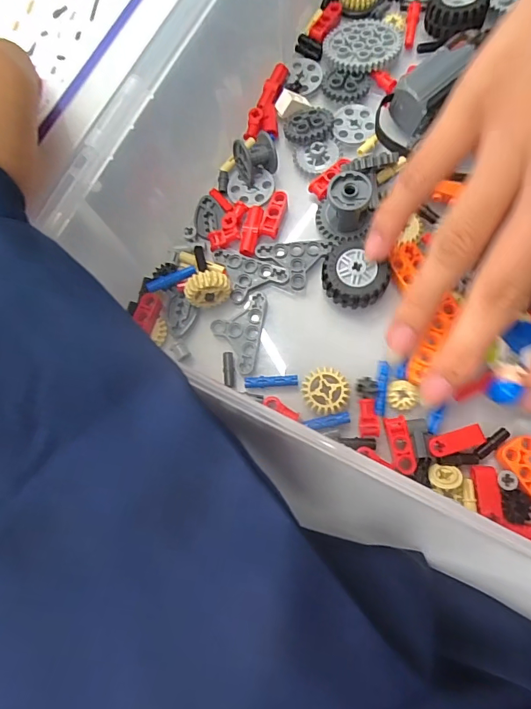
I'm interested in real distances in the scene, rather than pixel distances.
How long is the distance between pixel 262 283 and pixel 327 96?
11.0cm

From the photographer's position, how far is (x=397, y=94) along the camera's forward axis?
0.674 feet

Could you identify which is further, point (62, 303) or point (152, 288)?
point (152, 288)

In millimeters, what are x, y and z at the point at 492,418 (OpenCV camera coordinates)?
(95, 27, 179)

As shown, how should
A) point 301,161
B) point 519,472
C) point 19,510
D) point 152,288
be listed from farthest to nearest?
point 301,161 → point 152,288 → point 519,472 → point 19,510

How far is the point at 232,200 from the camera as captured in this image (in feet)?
0.70

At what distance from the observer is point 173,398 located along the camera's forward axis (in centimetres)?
10.6

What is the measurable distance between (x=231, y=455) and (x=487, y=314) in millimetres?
102

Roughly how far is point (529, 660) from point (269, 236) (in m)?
0.19

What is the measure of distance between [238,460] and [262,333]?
97 millimetres

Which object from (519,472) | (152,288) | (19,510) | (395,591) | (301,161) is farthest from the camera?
(301,161)

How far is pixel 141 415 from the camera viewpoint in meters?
0.10

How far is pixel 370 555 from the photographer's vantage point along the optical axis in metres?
0.14

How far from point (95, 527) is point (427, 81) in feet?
0.75

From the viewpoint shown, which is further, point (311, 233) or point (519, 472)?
point (311, 233)

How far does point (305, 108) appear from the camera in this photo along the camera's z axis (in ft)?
0.73

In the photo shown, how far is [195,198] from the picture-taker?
21.9 cm

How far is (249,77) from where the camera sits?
0.23 meters

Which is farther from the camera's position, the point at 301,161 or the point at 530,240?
the point at 301,161

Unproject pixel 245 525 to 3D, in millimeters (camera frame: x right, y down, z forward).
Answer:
(-5, 43, 106)

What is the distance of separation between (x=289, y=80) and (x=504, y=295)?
0.17 metres

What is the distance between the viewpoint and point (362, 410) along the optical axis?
0.586 ft

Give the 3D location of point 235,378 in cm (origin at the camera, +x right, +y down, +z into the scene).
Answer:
(-1.4, 1.1, 19.0)
